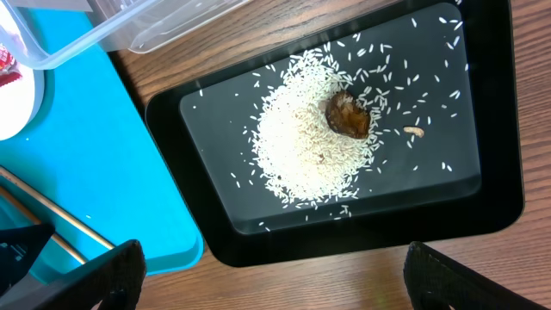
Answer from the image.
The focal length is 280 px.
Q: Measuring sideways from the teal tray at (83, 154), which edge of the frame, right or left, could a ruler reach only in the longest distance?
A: right
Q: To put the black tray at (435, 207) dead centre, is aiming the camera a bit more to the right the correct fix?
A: yes
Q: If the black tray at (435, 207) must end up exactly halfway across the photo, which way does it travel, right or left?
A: left
